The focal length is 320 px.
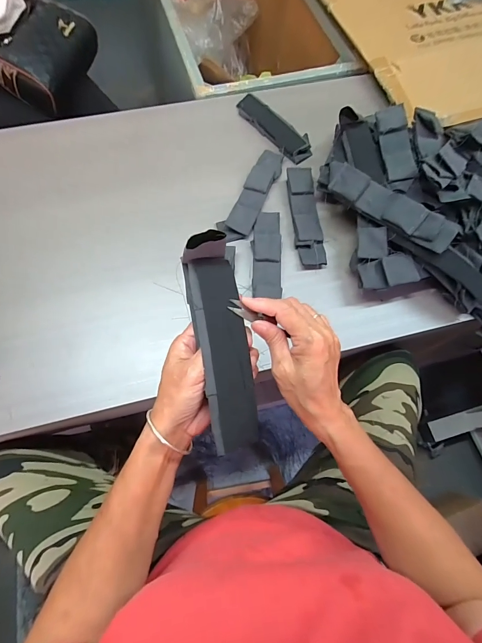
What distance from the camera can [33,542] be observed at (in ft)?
1.435

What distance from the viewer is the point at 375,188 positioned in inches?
19.91

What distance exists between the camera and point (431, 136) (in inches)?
21.45

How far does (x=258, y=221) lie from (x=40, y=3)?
71.8cm

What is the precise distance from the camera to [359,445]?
0.303m

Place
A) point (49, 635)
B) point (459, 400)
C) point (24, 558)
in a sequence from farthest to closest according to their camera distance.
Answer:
point (459, 400), point (24, 558), point (49, 635)

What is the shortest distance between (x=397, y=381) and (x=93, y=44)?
1009 millimetres

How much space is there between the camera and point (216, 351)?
0.303 meters

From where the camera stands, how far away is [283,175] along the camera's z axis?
61.6 centimetres

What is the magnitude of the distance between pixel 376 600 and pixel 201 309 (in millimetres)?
260

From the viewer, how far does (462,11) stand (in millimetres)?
743

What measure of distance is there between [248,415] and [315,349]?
0.089m

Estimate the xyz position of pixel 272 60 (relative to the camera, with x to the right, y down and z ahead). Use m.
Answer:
(0.112, -0.939, 1.169)

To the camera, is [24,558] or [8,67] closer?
[24,558]

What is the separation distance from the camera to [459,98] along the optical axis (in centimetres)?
65.5

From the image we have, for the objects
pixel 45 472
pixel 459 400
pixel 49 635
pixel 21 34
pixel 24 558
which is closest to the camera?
pixel 49 635

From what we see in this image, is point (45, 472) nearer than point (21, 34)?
Yes

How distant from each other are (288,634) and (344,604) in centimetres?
4.8

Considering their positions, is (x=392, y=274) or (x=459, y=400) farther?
(x=459, y=400)

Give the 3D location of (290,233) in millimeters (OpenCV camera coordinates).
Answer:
(88, -154, 571)

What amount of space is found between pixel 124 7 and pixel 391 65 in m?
1.614

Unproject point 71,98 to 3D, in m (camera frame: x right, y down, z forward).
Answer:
(-0.404, -0.531, 0.773)

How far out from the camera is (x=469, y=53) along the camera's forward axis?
0.686 metres
